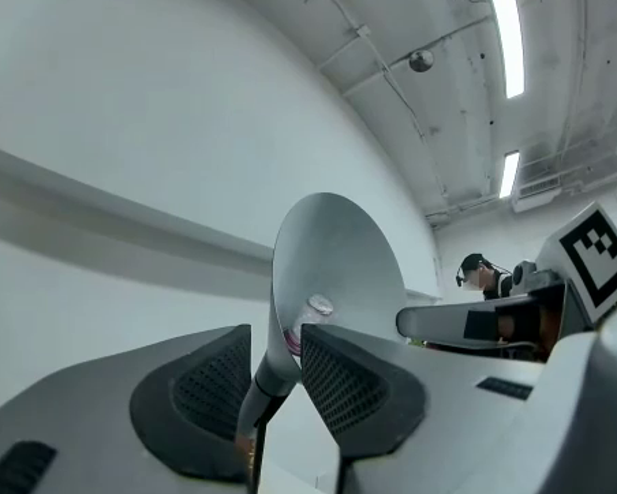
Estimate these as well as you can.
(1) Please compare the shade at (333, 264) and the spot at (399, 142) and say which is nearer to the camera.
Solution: shade at (333, 264)
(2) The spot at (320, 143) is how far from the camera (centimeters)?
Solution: 100.5
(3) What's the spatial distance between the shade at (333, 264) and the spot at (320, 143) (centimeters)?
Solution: 99.5
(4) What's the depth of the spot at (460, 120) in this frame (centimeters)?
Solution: 197.8
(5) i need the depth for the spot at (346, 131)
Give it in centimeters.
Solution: 138.3
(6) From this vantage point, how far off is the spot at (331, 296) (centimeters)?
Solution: 17.9
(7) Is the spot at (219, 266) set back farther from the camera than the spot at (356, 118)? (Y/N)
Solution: N
